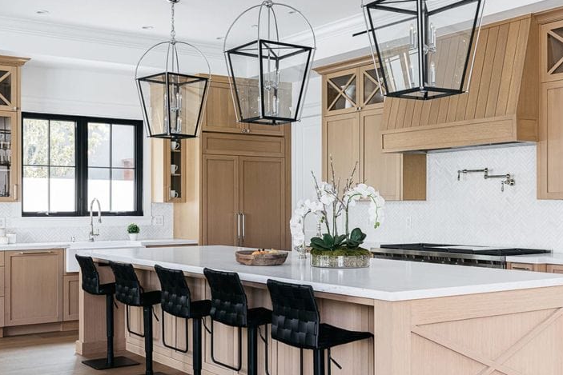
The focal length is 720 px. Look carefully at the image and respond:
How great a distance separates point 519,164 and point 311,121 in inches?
115

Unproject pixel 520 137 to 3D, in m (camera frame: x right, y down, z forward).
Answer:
(1.84, -0.38, 5.57)

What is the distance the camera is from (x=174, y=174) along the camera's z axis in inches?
320

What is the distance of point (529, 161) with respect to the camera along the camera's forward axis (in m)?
6.02

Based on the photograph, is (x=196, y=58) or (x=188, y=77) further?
(x=196, y=58)

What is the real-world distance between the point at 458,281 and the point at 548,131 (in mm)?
2619

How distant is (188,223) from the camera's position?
8066 millimetres

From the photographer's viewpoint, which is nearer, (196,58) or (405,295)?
(405,295)

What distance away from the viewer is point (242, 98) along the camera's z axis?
442 cm

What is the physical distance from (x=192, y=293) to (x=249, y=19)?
2.81m

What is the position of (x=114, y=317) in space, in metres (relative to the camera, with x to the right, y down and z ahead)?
(-1.44, 1.13, 6.15)

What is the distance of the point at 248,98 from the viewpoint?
438 cm

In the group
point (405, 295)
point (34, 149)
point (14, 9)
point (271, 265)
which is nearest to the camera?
point (405, 295)

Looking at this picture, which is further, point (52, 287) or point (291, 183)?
point (291, 183)

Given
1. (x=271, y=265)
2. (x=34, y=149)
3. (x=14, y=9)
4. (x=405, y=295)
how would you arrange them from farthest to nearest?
(x=34, y=149) > (x=14, y=9) > (x=271, y=265) > (x=405, y=295)

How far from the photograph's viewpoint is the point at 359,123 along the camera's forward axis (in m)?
7.27

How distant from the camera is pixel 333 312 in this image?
12.9ft

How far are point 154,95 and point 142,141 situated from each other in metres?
3.22

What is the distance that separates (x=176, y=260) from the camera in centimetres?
497

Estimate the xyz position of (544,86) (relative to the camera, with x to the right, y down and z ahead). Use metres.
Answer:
(2.06, -0.79, 5.69)

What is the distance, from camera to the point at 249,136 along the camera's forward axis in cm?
822

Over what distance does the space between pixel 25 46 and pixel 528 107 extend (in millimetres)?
4565

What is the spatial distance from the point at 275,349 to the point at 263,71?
5.58ft
